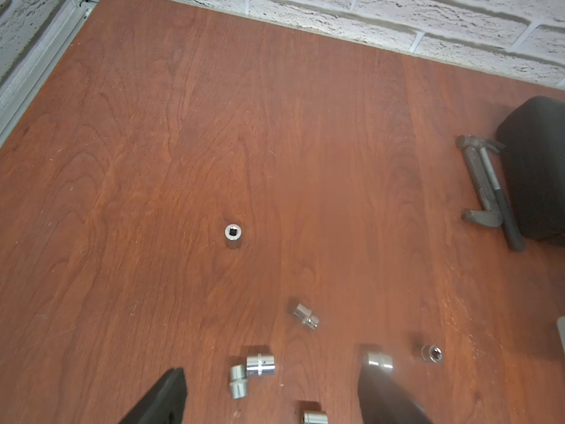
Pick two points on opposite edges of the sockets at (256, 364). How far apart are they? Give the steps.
Physical size ≈ 2.5 cm
Endpoints: (245, 364), (274, 364)
Apparent size = 274 − 245 = 29 px
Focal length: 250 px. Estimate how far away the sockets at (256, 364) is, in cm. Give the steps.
Distance from the camera = focal length × physical size / apparent size = 250 × 2.5 / 29 = 21.6 cm
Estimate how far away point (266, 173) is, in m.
0.320
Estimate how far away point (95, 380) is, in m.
0.216
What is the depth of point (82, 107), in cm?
32.4
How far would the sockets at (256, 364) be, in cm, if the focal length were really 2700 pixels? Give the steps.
Distance from the camera = focal length × physical size / apparent size = 2700 × 2.5 / 29 = 232.8 cm
